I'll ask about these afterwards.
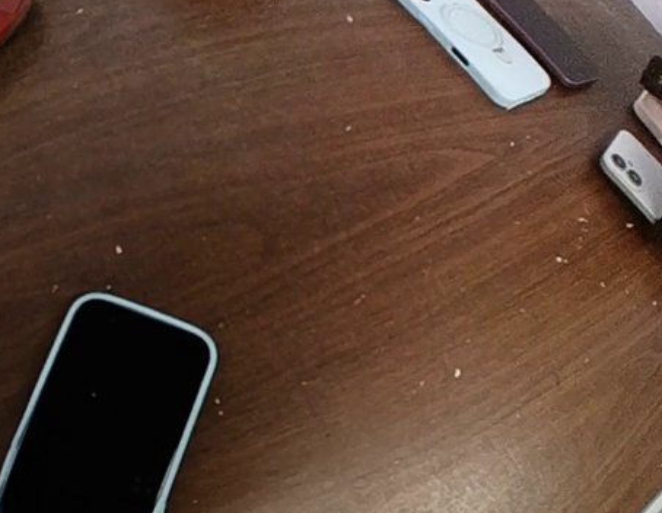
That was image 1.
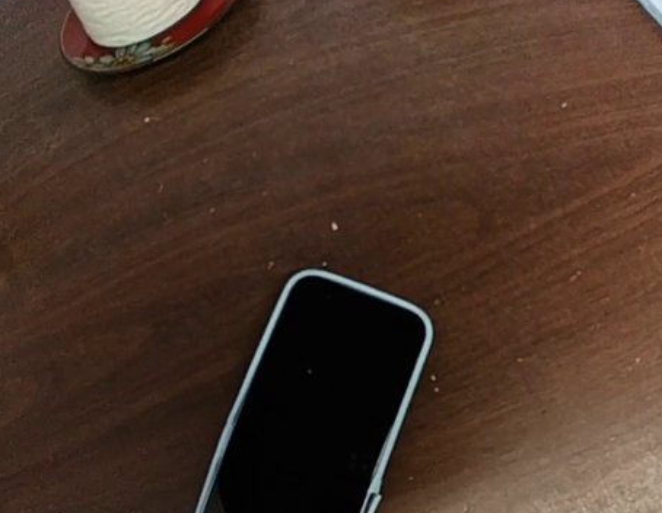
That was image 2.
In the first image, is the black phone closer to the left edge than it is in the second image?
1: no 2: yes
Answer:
2
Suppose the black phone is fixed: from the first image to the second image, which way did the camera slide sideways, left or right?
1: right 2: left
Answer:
2
